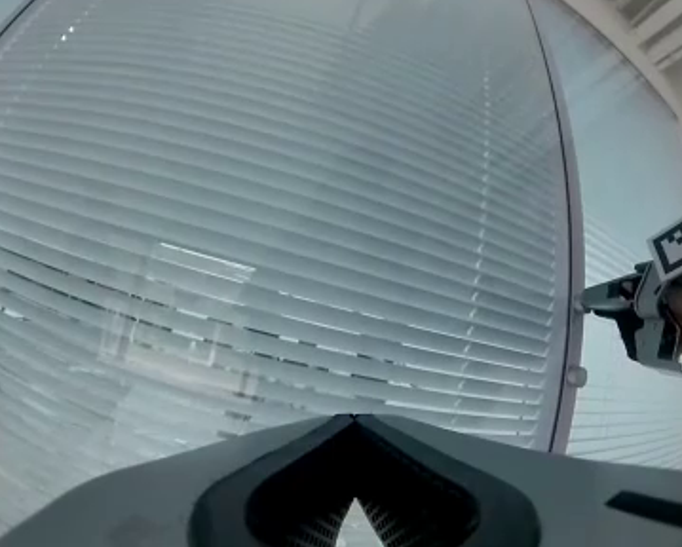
What depth would a depth sensor at the camera report for the surface at x=479, y=145?
366 mm.
Could you check which is nearer to the camera, the surface at x=424, y=156 or the surface at x=327, y=359?
The surface at x=327, y=359.
How far into the scene is the surface at x=496, y=141, counting from the camera?
378 mm.
What distance separates the surface at x=223, y=232 from the surface at x=424, y=156?
252 mm.
How far back from the lens is the surface at x=603, y=306?
285 mm.
Estimate the true distance between the surface at x=424, y=314 and the surface at x=603, y=306.
243 mm.
is the surface at x=223, y=232 closer than 600 mm to the camera
Yes.
is the surface at x=424, y=314 closer than 200 mm to the camera
No.
